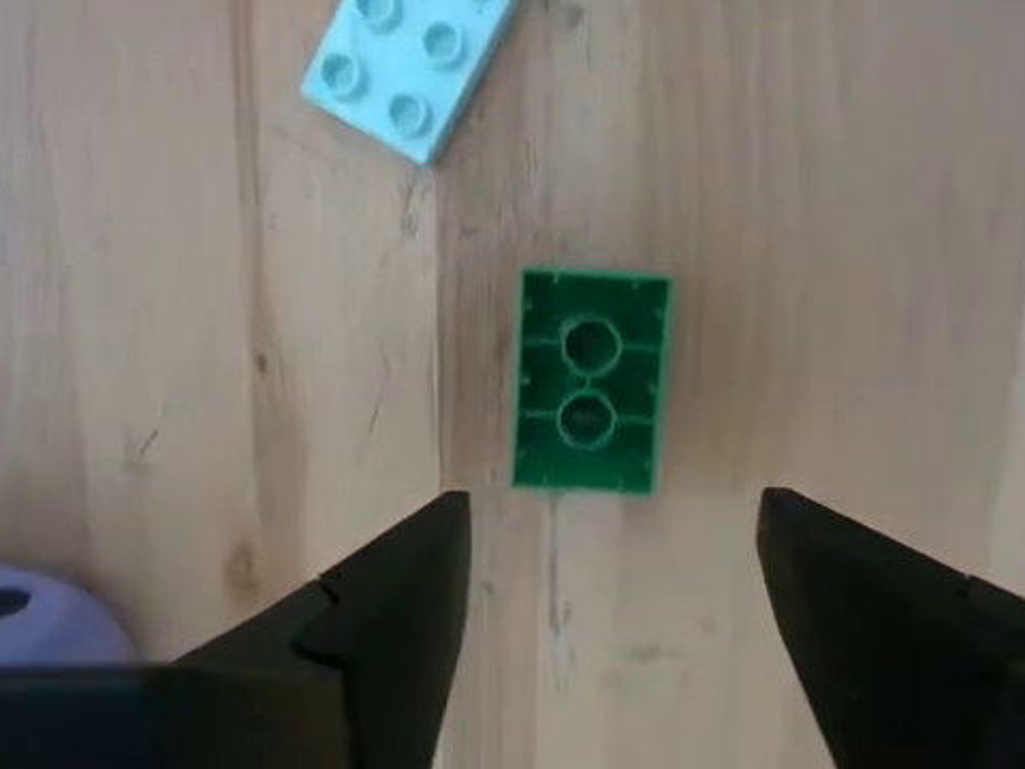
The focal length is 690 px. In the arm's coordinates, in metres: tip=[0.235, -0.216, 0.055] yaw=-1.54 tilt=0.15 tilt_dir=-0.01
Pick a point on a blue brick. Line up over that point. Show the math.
Blue brick: at (400, 63)
Spot straight below the gripper: (592, 442)
Error right in the picture ≈ -0.041 m
Error up in the picture ≈ 0.080 m
Picture right, in the arm's axes = (cos(yaw), sin(yaw)) = (cos(-1.54), sin(-1.54)) = (0.031, -1.000)
Picture up, in the arm's axes = (-sin(yaw), cos(yaw)) = (1.000, 0.031)
Move = error right × picture right + error up × picture up = -0.041 × (0.031, -1.000) + 0.080 × (1.000, 0.031) = (0.079, 0.043) m
New position = tip + move = (0.235, -0.216) + (0.079, 0.043) = (0.314, -0.173) m
Length of the move = √(0.079² + 0.043²) = 0.090 m
Already lined up (within 0.02 m)? 0.090 ≥ 0.02, so no
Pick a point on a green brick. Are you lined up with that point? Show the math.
Green brick: at (594, 310)
Spot straight below the gripper: (592, 442)
Error right in the picture ≈ 0.001 m
Error up in the picture ≈ 0.029 m
Picture right, in the arm's axes = (cos(yaw), sin(yaw)) = (cos(-1.54), sin(-1.54)) = (0.031, -1.000)
Picture up, in the arm's axes = (-sin(yaw), cos(yaw)) = (1.000, 0.031)
Move = error right × picture right + error up × picture up = 0.001 × (0.031, -1.000) + 0.029 × (1.000, 0.031) = (0.029, 0.000) m
New position = tip + move = (0.235, -0.216) + (0.029, 0.000) = (0.264, -0.216) m
Length of the move = √(0.029² + 0.000²) = 0.029 m
Lined up (within 0.02 m)? 0.029 ≥ 0.02, so no
